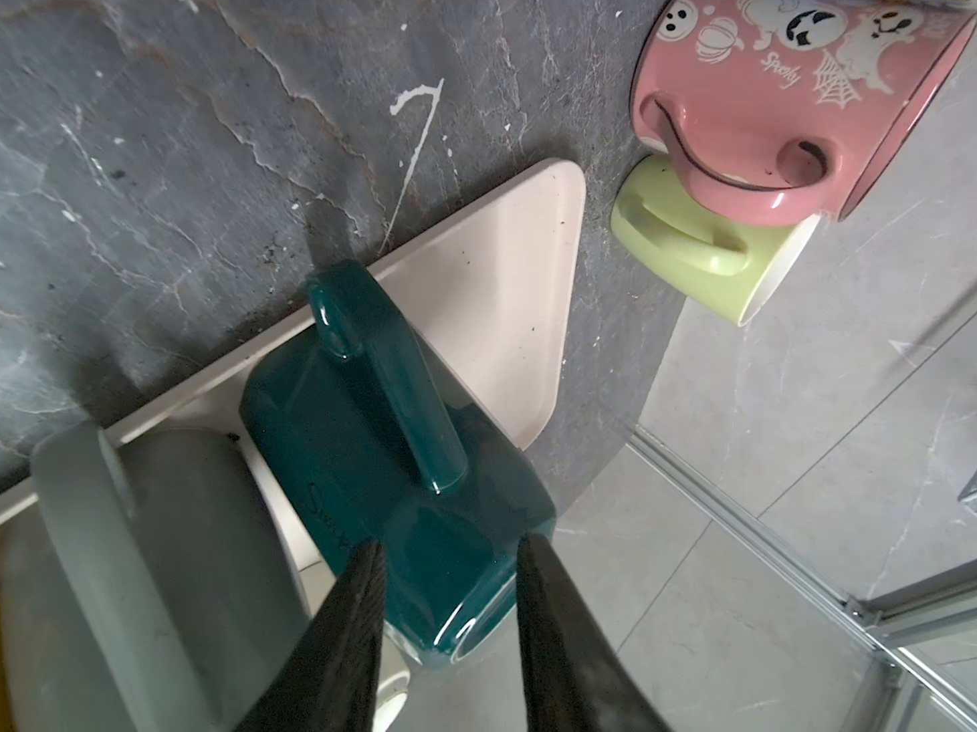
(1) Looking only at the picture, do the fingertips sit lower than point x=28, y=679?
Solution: No.
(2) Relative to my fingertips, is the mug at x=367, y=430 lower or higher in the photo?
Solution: Higher.
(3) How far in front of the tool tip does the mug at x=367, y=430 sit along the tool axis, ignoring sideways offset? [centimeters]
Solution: 5.5 cm.
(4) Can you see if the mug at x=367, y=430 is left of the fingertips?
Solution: Yes.
